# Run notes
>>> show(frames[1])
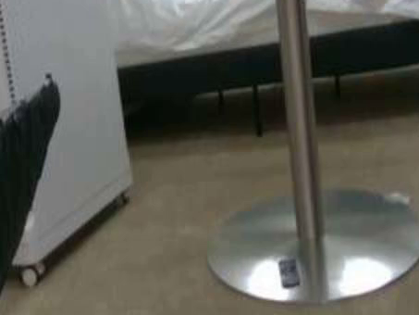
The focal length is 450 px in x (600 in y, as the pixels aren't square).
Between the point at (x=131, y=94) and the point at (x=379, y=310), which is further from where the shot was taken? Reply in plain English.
The point at (x=131, y=94) is the farther one.

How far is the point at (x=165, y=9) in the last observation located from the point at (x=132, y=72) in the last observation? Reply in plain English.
0.3 m

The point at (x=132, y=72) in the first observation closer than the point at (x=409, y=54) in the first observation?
No

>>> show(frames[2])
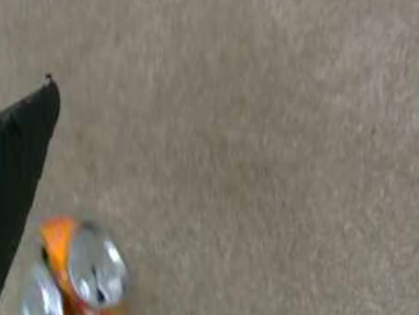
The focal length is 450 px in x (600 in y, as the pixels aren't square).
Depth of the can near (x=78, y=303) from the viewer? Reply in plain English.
It's 0.3 m away.

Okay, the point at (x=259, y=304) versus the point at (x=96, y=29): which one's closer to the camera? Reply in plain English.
Looks like the point at (x=259, y=304).

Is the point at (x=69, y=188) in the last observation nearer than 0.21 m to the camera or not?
No

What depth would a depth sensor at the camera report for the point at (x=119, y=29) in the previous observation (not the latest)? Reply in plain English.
About 2.2 m.

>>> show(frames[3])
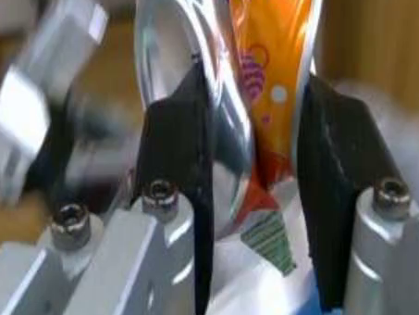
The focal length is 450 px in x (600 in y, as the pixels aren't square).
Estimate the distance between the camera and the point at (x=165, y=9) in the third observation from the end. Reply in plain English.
Somewhere near 2.1 m.

